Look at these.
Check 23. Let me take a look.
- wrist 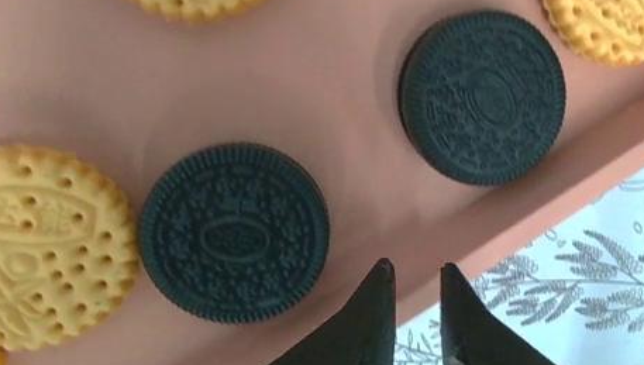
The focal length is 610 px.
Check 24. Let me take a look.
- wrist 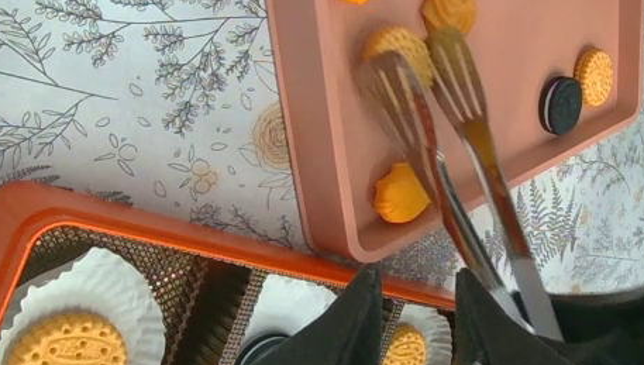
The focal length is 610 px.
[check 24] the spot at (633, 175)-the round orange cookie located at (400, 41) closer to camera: the round orange cookie located at (400, 41)
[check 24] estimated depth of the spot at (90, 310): 300 mm
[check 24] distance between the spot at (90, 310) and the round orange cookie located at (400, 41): 210 mm
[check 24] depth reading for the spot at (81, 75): 285 mm
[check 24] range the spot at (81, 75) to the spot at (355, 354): 229 mm
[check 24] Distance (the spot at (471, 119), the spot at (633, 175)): 348 mm
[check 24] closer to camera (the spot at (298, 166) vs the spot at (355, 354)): the spot at (355, 354)
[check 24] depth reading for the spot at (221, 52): 320 mm
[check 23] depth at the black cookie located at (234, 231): 162 mm
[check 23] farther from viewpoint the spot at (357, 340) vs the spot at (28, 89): the spot at (28, 89)
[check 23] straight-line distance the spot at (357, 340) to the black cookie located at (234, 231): 73 mm
